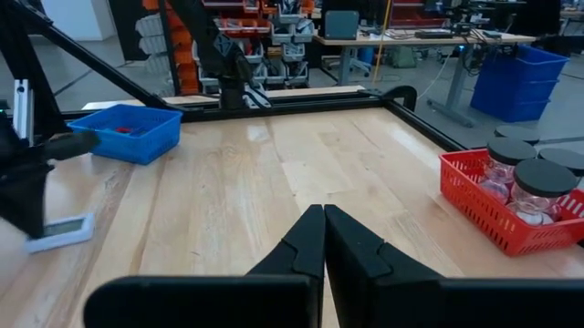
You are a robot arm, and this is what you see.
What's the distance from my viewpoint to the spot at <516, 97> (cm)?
255.2 cm.

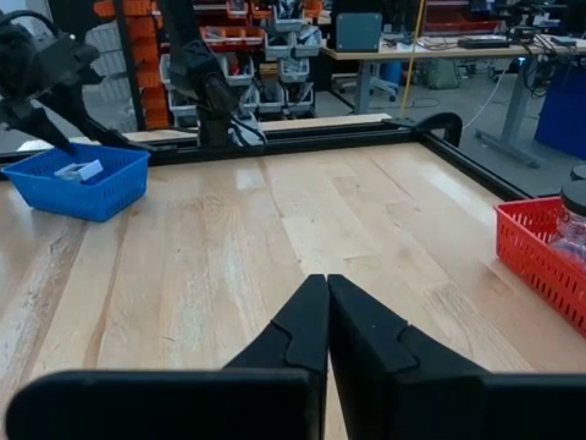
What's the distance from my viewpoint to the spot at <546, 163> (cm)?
265.3 cm.

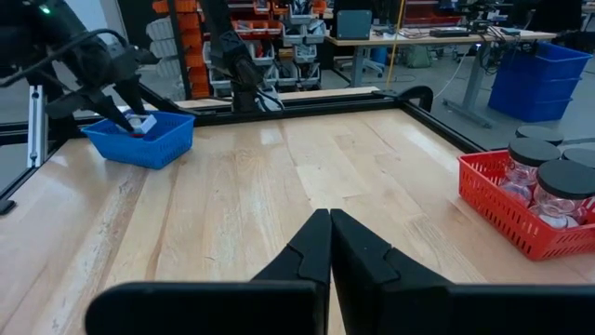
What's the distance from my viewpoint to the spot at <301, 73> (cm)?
223.4 cm.

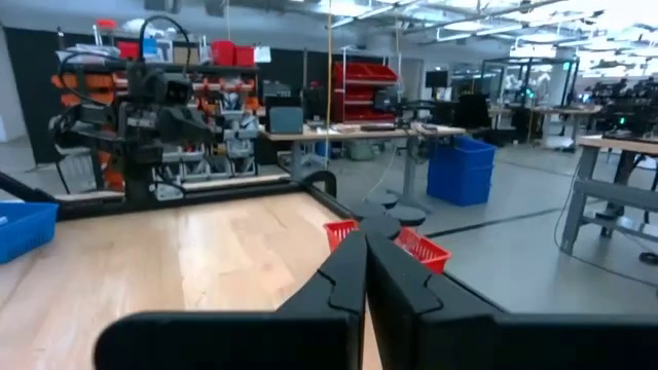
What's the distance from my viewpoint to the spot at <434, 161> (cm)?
328.6 cm.

